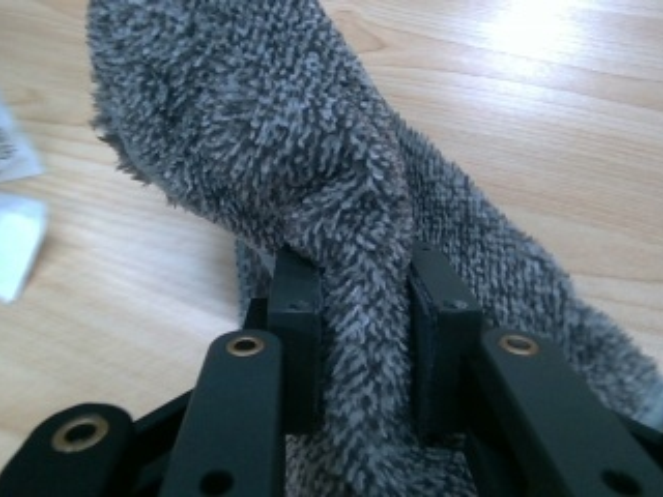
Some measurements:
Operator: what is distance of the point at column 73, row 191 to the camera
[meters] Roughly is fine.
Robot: Roughly 0.16 meters
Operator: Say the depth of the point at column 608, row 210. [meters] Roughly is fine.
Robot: Roughly 0.14 meters
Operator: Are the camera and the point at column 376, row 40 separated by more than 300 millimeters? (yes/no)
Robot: No
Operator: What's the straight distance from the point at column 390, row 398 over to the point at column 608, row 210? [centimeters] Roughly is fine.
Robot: Roughly 11 centimeters
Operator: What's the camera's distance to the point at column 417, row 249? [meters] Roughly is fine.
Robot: Roughly 0.10 meters
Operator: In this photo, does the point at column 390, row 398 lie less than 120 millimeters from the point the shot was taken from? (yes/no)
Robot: Yes
